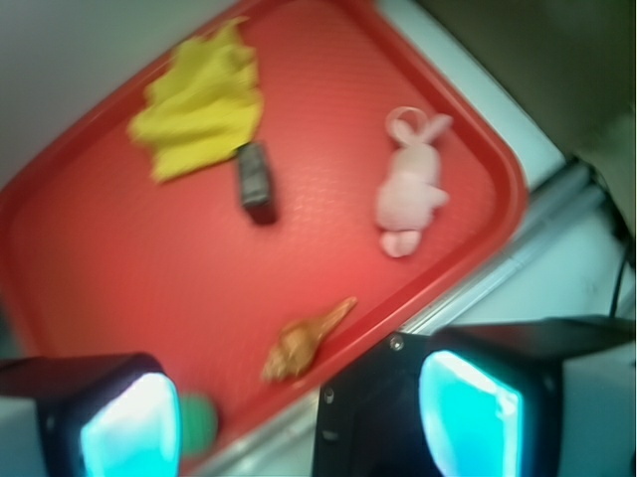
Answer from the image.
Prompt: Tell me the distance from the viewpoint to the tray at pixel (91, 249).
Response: around 27.7 centimetres

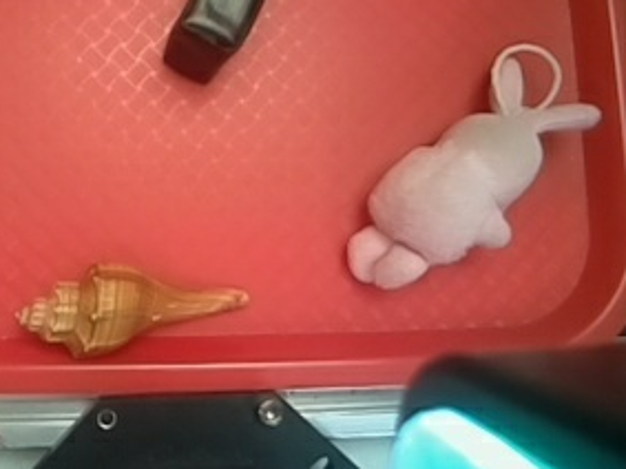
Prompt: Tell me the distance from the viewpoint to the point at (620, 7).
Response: around 31.8 centimetres

